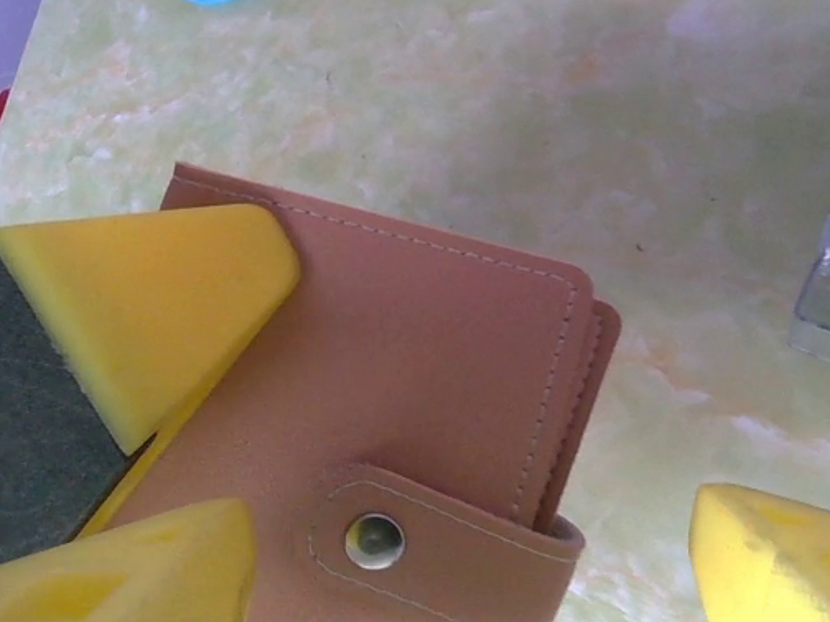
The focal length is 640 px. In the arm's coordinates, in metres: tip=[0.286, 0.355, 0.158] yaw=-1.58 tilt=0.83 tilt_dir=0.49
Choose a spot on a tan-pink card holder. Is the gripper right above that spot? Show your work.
Tan-pink card holder: at (422, 369)
Going straight down, the gripper lands at: (508, 513)
Offset right in the image: about -0.009 m
Offset up in the image: about 0.023 m
Image right, in the arm's axes = (cos(yaw), sin(yaw)) = (cos(-1.58), sin(-1.58)) = (-0.009, -1.000)
Image up, in the arm's axes = (-sin(yaw), cos(yaw)) = (1.000, -0.009)
Move = offset right * image right + offset up * image up = -0.009 * (-0.009, -1.000) + 0.023 * (1.000, -0.009) = (0.023, 0.009) m
Goal = tip + move = (0.286, 0.355) + (0.023, 0.009) = (0.309, 0.364) m
Length of the move = sqrt(0.023^2 + 0.009^2) = 0.025 m
Lined up (within 0.02 m)? 0.025 >= 0.02, so no
